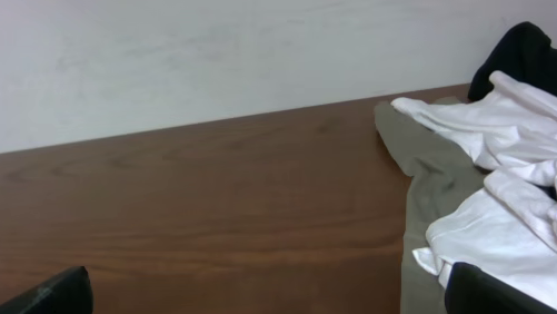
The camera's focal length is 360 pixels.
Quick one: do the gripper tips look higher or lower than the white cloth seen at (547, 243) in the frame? lower
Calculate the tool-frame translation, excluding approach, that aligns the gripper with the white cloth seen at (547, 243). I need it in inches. 7.4 in to the right; 3.0 in down
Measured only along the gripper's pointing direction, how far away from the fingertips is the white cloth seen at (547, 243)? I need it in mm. approx. 123 mm
